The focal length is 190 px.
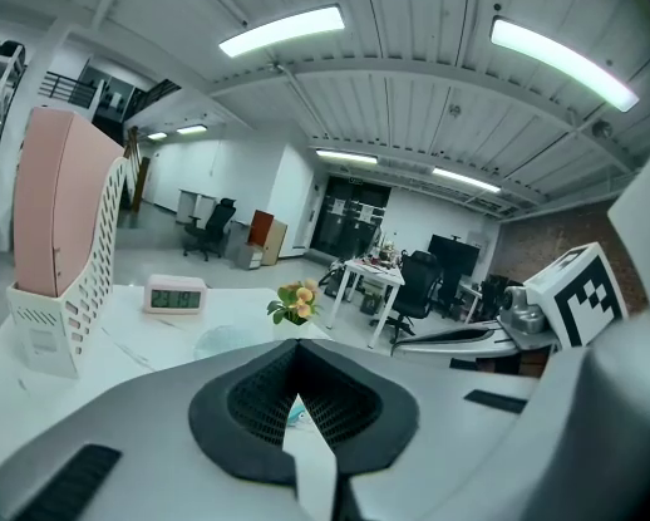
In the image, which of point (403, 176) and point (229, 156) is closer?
point (229, 156)

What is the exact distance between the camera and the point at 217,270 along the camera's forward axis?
2389mm

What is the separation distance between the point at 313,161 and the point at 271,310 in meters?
4.350

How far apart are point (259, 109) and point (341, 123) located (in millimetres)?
1518

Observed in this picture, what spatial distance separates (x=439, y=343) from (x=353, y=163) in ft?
15.337

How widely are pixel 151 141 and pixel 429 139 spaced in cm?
714.3

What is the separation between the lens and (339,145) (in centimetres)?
341.1

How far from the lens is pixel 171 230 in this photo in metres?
2.773

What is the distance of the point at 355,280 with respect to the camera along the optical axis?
3037 millimetres

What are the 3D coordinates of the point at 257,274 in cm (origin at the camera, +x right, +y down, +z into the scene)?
(-104.3, 22.6, 283.2)

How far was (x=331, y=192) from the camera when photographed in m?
4.829

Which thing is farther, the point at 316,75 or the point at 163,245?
the point at 163,245

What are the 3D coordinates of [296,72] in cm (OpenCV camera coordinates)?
(-24.0, -213.8, 155.7)

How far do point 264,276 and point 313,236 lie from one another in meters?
2.429

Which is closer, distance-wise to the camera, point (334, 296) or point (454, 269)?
point (334, 296)

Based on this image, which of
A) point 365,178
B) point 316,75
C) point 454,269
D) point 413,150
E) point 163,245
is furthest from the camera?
point 365,178

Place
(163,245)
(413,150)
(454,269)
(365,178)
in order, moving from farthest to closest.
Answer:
1. (365,178)
2. (454,269)
3. (413,150)
4. (163,245)

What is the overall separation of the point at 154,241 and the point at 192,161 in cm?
238.9

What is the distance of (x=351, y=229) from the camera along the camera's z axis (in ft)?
15.517

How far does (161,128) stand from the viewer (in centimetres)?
315.9

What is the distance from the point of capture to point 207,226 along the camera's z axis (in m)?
2.779

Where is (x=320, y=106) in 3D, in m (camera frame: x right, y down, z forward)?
(0.007, -2.386, 2.416)

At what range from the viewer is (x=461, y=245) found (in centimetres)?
374.2
